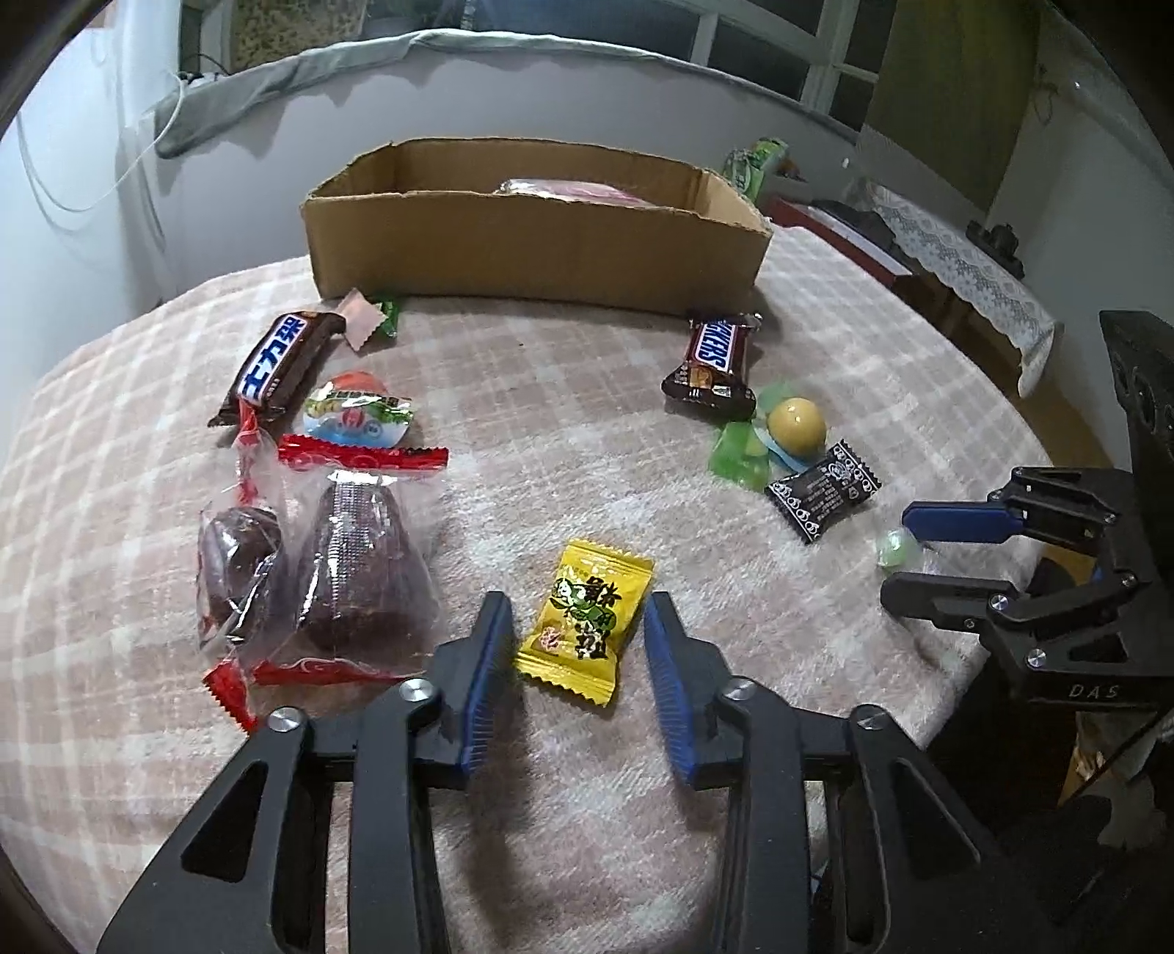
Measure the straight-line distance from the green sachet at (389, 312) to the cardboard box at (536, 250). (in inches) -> 3.2 inches
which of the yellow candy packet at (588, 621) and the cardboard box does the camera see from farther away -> the cardboard box
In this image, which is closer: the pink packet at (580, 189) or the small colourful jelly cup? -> the small colourful jelly cup
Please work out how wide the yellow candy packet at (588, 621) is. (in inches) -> 1.0 inches
